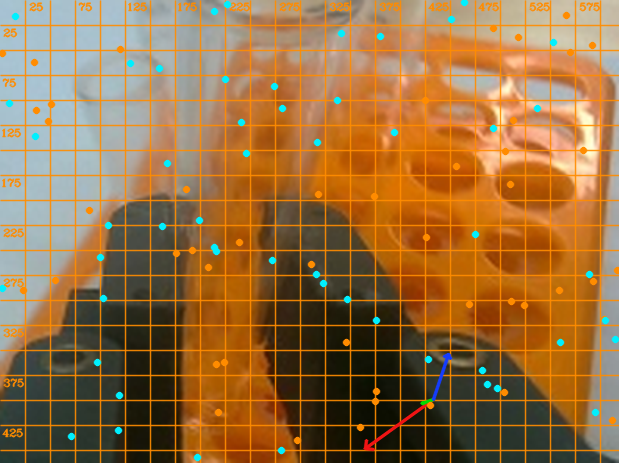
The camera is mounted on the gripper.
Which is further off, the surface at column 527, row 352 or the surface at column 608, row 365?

The surface at column 608, row 365.

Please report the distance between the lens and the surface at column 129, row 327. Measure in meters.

0.08 metres.

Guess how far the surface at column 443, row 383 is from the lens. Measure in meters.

0.07 metres.

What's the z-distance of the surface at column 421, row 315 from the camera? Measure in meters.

0.17 metres.

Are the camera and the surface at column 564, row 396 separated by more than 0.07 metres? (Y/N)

Y.

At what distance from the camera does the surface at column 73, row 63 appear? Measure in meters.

0.31 metres.

